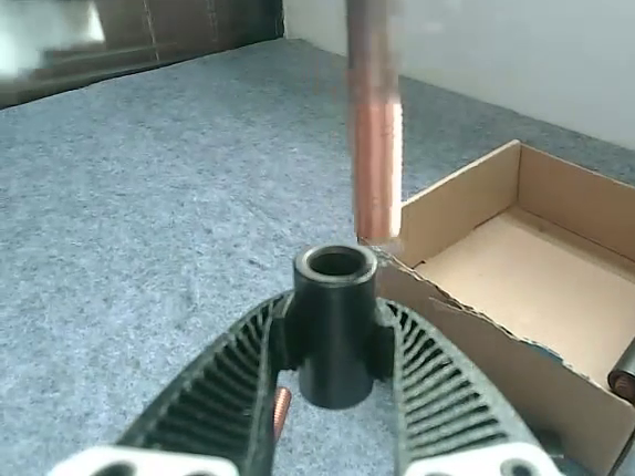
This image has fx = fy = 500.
<question>Need depth of the black sleeve at x=334, y=297 from the camera. Tell me briefly.</question>
<answer>Somewhere near 104 millimetres.</answer>
<question>Determine the length of the black sleeve at x=334, y=297. Tell me briefly.</question>
<answer>I'd put the black sleeve at x=334, y=297 at 37 millimetres.</answer>
<question>Can I get the width of the black sleeve at x=334, y=297? Tell me briefly.</question>
<answer>19 millimetres or so.</answer>
